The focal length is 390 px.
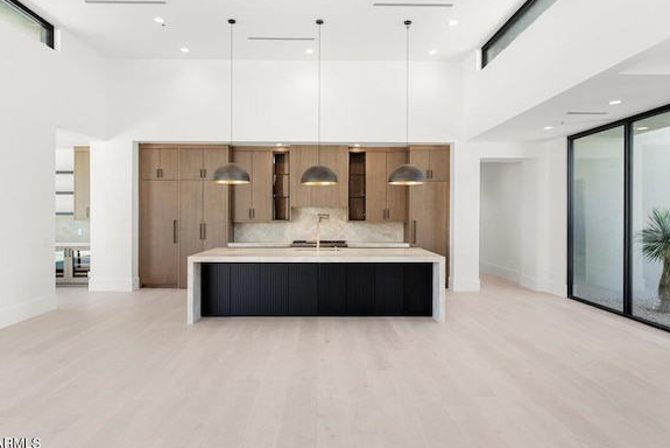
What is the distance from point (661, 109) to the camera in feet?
15.7

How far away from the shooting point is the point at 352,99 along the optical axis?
23.0 feet

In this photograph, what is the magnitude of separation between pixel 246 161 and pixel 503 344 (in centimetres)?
533

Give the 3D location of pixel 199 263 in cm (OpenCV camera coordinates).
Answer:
(-178, 51, 513)

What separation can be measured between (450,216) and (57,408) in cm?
630

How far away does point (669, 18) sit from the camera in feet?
9.55

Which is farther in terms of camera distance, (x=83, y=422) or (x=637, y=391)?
(x=637, y=391)

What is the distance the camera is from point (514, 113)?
525 centimetres

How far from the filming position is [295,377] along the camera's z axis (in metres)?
3.31

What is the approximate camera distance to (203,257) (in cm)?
490

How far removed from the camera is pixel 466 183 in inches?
280

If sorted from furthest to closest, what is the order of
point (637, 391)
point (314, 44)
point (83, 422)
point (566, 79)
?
point (314, 44)
point (566, 79)
point (637, 391)
point (83, 422)

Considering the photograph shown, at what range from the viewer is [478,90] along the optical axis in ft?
21.2

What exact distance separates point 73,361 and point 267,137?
4565 mm

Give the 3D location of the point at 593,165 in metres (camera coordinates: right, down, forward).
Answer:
(4.04, -0.92, 6.16)

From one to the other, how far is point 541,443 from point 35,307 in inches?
238

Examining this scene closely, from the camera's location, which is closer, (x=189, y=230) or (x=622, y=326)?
(x=622, y=326)

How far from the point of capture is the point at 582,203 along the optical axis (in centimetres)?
643

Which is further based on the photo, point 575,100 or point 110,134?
point 110,134

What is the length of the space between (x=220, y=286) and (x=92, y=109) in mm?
4026

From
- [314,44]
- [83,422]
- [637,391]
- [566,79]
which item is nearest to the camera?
[83,422]

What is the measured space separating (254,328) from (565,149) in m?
5.93

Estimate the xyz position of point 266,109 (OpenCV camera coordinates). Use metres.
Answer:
(-1.24, -2.07, 7.00)
